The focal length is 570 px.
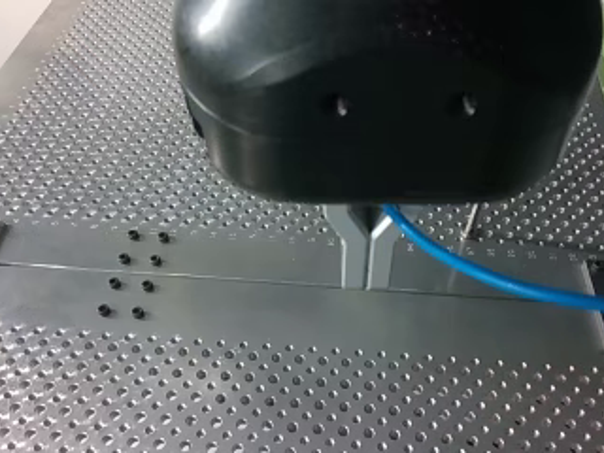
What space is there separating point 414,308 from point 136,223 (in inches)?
11.49

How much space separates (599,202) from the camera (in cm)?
61.0

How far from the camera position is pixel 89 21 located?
2.831 feet

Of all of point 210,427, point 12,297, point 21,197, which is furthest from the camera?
point 21,197

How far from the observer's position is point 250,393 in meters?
0.47

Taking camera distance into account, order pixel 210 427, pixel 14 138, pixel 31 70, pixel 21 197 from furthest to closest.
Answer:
pixel 31 70, pixel 14 138, pixel 21 197, pixel 210 427

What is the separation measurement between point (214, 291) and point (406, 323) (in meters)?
0.18

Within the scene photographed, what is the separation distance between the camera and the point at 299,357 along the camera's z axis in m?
0.49

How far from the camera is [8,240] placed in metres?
0.58

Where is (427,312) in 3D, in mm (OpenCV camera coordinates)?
(115, 78, 517)

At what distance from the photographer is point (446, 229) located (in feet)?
1.92

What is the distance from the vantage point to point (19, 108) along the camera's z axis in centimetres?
72.3

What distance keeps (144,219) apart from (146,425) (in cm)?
22.3

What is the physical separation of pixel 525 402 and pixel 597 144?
0.37 m

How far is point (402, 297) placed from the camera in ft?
1.74

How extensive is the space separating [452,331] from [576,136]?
336 millimetres

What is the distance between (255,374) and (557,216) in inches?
14.08

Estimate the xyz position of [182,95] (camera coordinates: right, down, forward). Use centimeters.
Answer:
(-15.2, -16.6, 74.2)

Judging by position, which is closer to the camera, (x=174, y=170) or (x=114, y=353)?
(x=114, y=353)

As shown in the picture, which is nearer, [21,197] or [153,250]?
[153,250]

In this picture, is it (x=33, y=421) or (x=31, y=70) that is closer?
(x=33, y=421)

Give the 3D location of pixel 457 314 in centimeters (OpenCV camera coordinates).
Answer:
(14.2, 8.0, 51.6)

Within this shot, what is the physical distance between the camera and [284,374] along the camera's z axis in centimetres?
47.6
